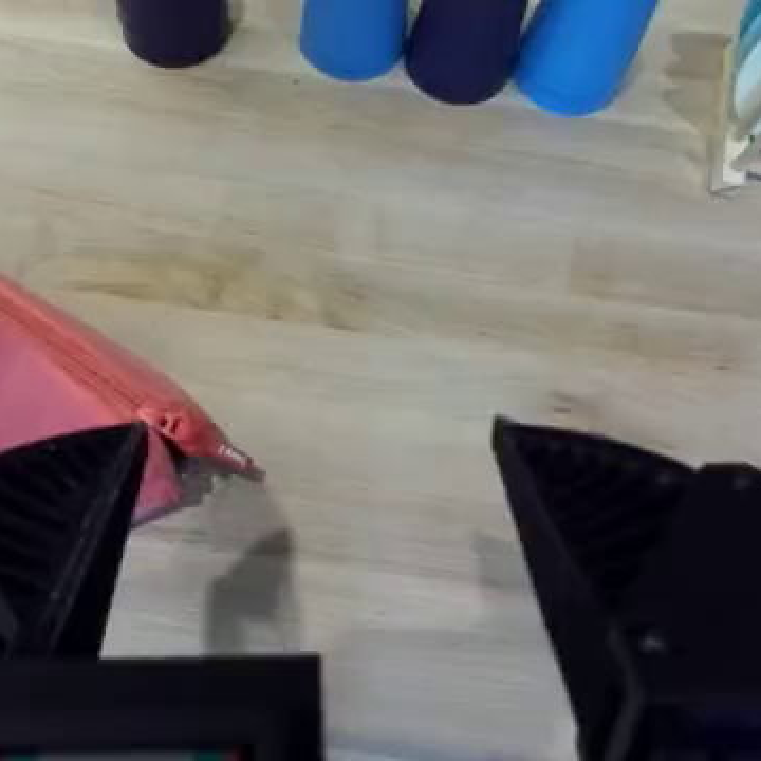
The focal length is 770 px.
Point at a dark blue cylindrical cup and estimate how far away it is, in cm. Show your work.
Position in the image: (466, 30)
Edge pixels: (406, 51), (516, 51)
Apparent span = 516 - 406 = 110 px
Physical span ≈ 7.1 cm
Distance = focal length × physical span / apparent span = 770 × 7.1 / 110 = 49.7 cm
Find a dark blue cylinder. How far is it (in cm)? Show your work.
Position in the image: (176, 30)
Edge pixels: (123, 33), (229, 33)
Apparent span = 229 - 123 = 106 px
Physical span ≈ 7.0 cm
Distance = focal length × physical span / apparent span = 770 × 7.0 / 106 = 50.8 cm
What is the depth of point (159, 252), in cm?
47.6
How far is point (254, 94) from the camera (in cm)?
52.0
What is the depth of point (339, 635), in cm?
40.3
